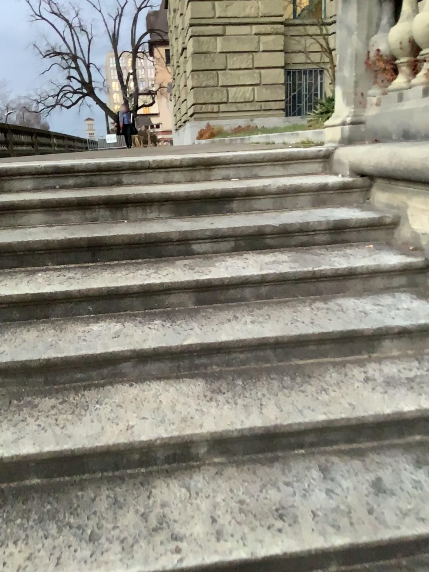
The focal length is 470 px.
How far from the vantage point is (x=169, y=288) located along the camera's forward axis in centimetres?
207

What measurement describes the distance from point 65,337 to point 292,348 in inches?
33.5

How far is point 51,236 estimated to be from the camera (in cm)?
219

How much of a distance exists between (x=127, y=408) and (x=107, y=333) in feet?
1.16

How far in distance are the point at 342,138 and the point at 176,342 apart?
6.54 ft

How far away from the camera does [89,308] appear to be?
197 centimetres

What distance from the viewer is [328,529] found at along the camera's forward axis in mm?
1219

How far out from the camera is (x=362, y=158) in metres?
2.26

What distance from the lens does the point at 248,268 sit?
2.04 meters

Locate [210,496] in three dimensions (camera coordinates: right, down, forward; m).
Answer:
(-0.01, 0.61, 1.34)

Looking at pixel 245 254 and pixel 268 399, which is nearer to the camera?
pixel 268 399

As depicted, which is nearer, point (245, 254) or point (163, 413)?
point (163, 413)

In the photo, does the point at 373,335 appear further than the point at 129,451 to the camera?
Yes

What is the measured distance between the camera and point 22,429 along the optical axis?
4.79ft

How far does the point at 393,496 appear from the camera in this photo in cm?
131

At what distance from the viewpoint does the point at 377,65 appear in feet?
8.91

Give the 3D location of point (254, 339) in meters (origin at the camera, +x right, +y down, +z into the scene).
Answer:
(0.15, 0.22, 1.72)

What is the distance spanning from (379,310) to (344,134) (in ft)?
5.24

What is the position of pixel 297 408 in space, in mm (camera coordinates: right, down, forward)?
(262, 405, 1481)

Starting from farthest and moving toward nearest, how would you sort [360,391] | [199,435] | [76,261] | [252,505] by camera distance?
1. [76,261]
2. [360,391]
3. [199,435]
4. [252,505]

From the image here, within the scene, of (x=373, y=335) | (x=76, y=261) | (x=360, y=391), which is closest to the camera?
(x=360, y=391)

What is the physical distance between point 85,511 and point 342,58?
2.95 meters

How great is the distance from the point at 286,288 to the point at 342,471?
0.85m
